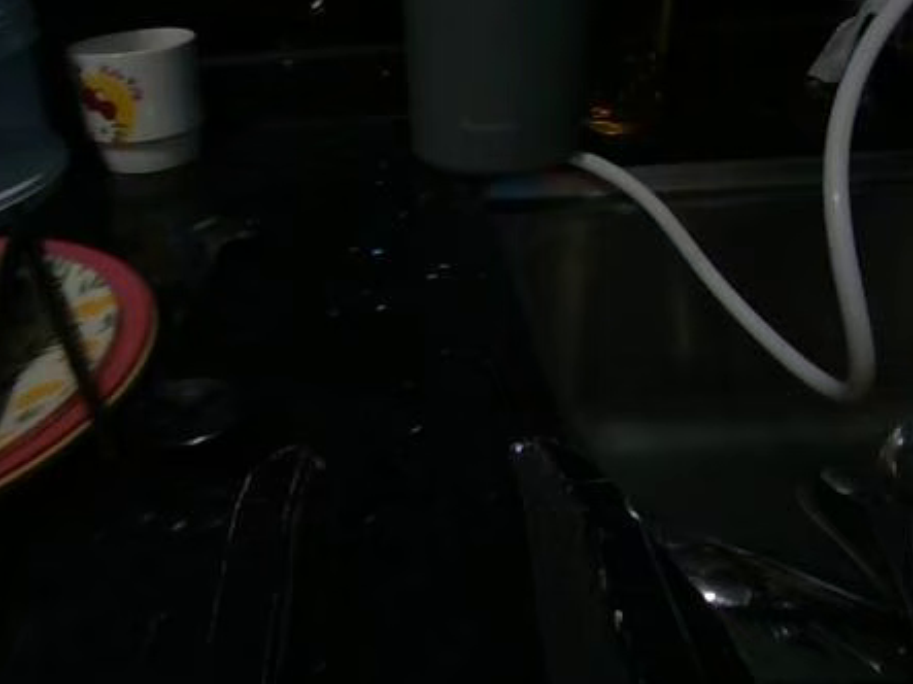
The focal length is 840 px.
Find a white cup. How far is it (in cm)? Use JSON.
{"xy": [137, 77], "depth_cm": 53.2}
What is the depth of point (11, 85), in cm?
51.9
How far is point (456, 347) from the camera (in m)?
0.351
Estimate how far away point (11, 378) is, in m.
0.312
